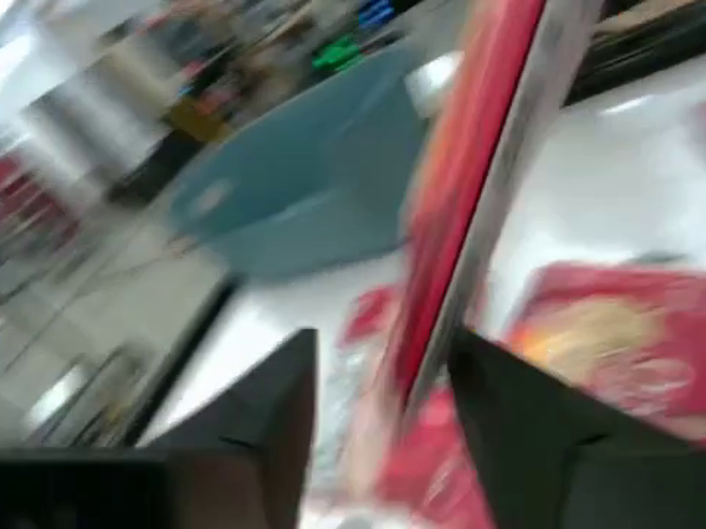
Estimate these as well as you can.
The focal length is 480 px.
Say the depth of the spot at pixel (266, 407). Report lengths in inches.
~2.6 inches.
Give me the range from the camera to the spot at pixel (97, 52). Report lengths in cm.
~446.5 centimetres.
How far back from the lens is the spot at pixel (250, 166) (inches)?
~22.4 inches.
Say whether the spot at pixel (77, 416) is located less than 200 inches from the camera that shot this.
Yes.
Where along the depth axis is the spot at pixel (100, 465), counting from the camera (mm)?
~34 millimetres.
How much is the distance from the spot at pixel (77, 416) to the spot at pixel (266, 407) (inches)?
~114.8 inches.
